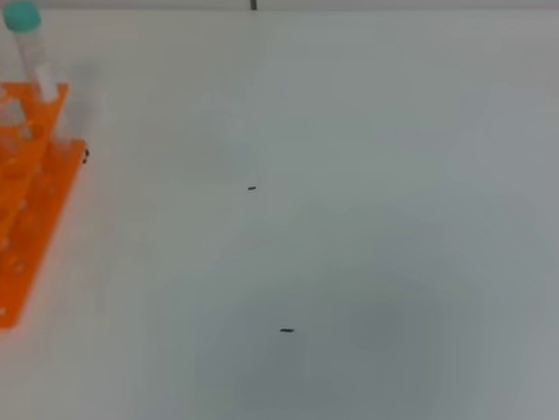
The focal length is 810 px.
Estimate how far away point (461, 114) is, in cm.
58.8
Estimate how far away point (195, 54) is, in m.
0.657
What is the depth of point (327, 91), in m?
0.615
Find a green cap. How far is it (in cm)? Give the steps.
Position in the image: (22, 12)
Edges: (4, 16), (39, 16)
Apparent size = 39 - 4 = 35 px
Actual size ≈ 2.0 cm
Depth = focal length × actual size / apparent size = 810 × 2.0 / 35 = 46.3 cm
